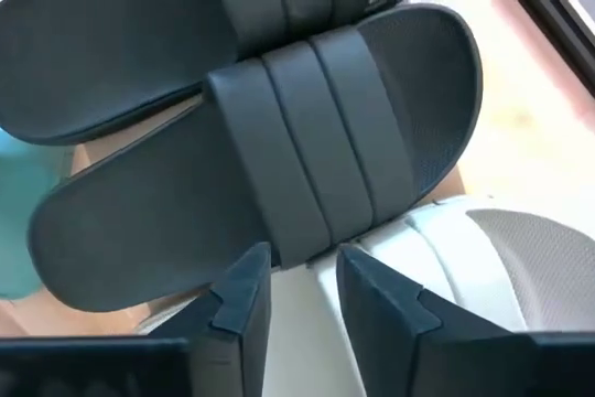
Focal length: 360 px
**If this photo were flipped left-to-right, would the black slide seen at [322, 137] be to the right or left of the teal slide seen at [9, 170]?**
left

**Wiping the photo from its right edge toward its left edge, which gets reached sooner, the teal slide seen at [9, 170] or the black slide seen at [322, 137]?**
the black slide

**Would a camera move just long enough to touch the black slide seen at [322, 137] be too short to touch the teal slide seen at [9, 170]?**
yes

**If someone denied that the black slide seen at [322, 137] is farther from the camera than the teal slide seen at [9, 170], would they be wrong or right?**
right

